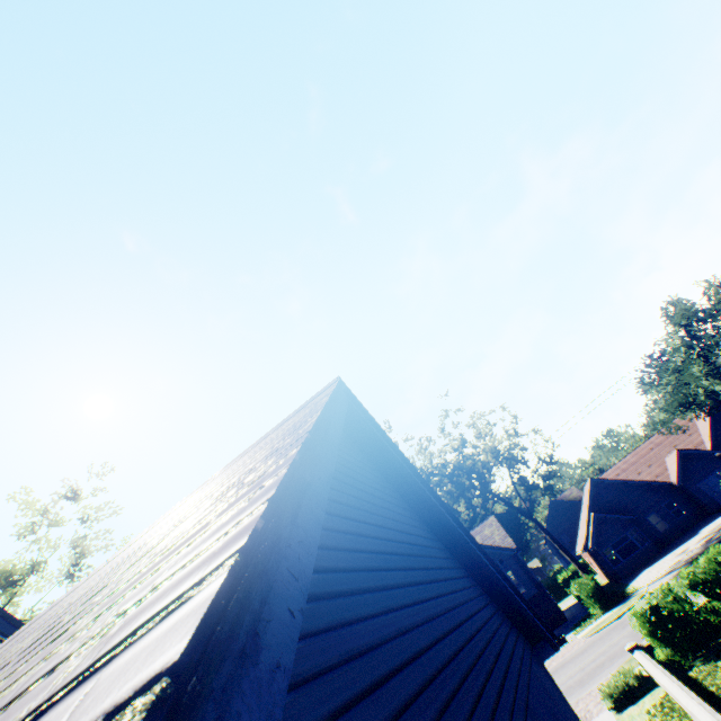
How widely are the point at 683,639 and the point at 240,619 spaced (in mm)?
17859

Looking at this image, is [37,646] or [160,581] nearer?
[160,581]

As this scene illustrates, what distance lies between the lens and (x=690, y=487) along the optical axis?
110ft

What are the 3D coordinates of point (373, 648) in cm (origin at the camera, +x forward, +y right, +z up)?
(219, 8, -175)

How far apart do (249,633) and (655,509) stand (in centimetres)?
4641

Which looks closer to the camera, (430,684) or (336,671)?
(336,671)

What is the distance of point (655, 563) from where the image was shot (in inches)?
1172

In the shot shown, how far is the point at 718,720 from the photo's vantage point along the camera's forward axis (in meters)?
7.09

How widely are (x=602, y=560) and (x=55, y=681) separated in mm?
45001

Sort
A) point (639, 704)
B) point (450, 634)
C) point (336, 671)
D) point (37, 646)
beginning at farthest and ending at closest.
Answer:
point (639, 704) → point (450, 634) → point (37, 646) → point (336, 671)

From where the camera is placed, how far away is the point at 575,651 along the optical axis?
73.5 ft

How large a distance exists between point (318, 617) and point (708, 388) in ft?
136

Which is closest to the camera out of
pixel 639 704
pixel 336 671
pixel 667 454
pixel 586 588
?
pixel 336 671

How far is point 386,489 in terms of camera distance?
555 centimetres

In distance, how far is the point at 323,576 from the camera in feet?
7.45

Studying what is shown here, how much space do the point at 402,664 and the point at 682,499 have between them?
149 feet

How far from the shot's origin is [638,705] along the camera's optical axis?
11805 mm

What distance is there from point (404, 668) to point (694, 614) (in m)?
17.5

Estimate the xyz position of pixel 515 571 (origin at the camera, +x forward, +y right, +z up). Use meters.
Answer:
(35.88, 15.42, -21.02)

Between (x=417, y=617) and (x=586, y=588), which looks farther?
(x=586, y=588)

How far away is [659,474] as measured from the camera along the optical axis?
36562mm

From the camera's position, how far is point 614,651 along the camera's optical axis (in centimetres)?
1773

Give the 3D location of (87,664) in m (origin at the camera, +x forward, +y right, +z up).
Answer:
(1.05, -0.80, -0.89)
